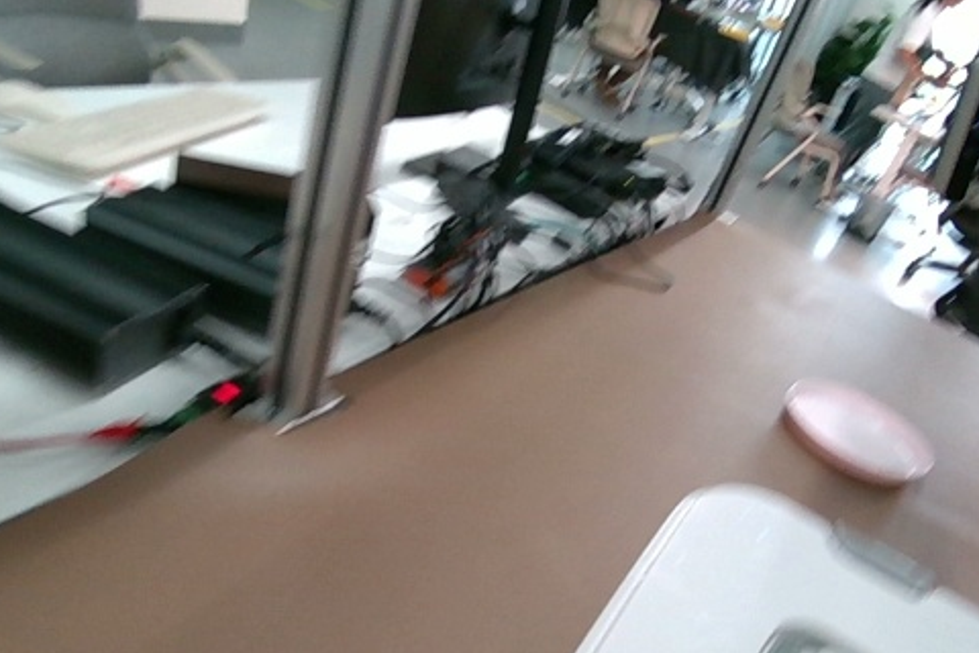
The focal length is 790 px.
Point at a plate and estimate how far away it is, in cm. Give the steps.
Pixel: (841, 425)
Edges: (786, 394), (924, 473)
Size in the image = √((924 − 786)² + (473 − 394)²) = 159 px
True size ≈ 18.0 cm
Depth = focal length × true size ÷ size in the image = 790 × 18.0 ÷ 159 = 89.4 cm
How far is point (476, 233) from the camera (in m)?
1.00
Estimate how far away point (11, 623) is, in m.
0.45
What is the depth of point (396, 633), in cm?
52.6
